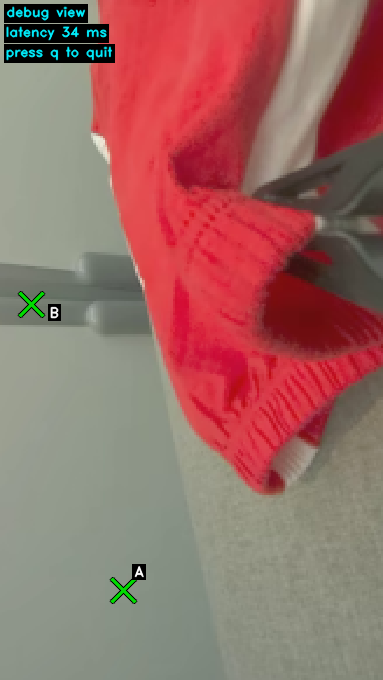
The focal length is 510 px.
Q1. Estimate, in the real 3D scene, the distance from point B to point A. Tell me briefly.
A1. Going straight from point B to point A covers 284 mm.

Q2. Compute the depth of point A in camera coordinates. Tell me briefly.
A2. The distance from the camera to point A is 502 mm.

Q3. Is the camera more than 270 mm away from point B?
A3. yes

